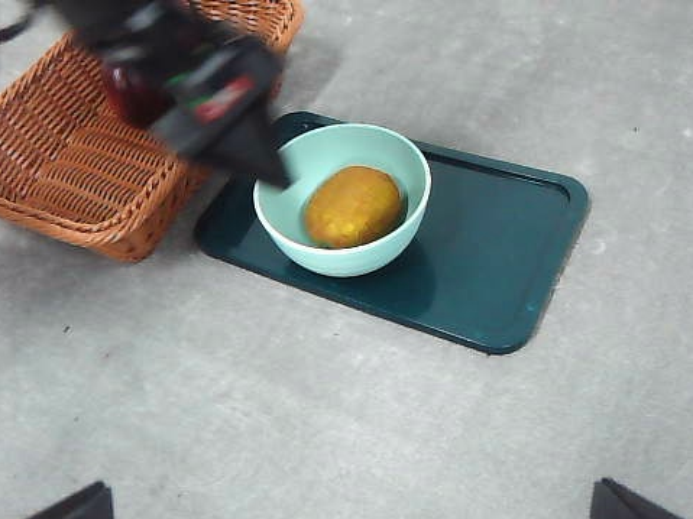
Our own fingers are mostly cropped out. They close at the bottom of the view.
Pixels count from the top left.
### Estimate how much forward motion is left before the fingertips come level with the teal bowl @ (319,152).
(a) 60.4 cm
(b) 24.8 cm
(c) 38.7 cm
c

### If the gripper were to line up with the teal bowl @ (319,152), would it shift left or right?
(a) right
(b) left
b

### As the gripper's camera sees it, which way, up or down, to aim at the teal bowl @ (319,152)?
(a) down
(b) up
b

